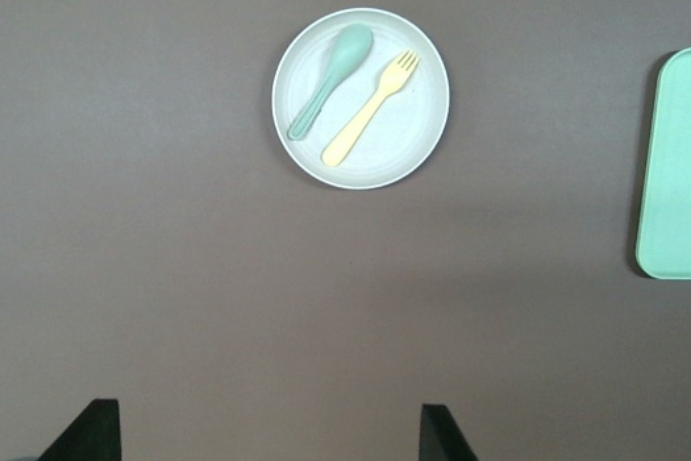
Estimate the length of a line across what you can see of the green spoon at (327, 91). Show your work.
Physical size ≈ 14.3 cm
Edge pixels: (303, 138), (363, 24)
Size in the image = √((363 − 303)² + (138 − 24)²) = 129 px
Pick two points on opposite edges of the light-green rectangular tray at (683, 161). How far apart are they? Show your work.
Physical size ≈ 26.2 cm
Edge pixels: (677, 53), (677, 279)
Size in the image = 279 − 53 = 226 px
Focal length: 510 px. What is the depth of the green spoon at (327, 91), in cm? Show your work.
Distance = focal length × physical size ÷ size in the image = 510 × 14.3 ÷ 129 = 56.5 cm
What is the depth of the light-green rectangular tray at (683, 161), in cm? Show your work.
Distance = focal length × physical size ÷ size in the image = 510 × 26.2 ÷ 226 = 59.1 cm
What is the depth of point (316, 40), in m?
0.580
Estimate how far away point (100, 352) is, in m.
0.658
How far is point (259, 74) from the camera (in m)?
0.595
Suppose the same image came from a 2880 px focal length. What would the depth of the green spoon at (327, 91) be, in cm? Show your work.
Distance = focal length × physical size ÷ size in the image = 2880 × 14.3 ÷ 129 = 319.3 cm
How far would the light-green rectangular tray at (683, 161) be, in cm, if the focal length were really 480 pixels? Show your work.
Distance = focal length × physical size ÷ size in the image = 480 × 26.2 ÷ 226 = 55.6 cm
